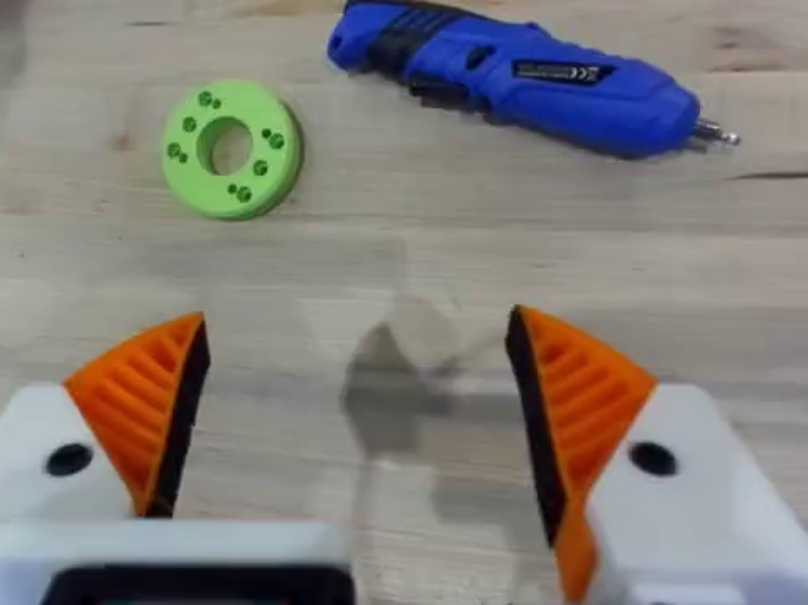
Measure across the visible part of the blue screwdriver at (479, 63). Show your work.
True size: about 23.2 cm
Endpoints: (337, 24), (738, 136)
Apparent size = sqrt((738 - 337)^2 + (136 - 24)^2) = 416 px
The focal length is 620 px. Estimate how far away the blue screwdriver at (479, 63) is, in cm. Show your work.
Depth = focal length * true size / apparent size = 620 * 23.2 / 416 = 34.6 cm
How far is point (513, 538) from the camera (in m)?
0.350
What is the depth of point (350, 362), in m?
0.378
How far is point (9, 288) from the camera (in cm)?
43.8
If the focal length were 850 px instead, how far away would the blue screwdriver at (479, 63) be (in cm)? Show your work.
Depth = focal length * true size / apparent size = 850 * 23.2 / 416 = 47.4 cm
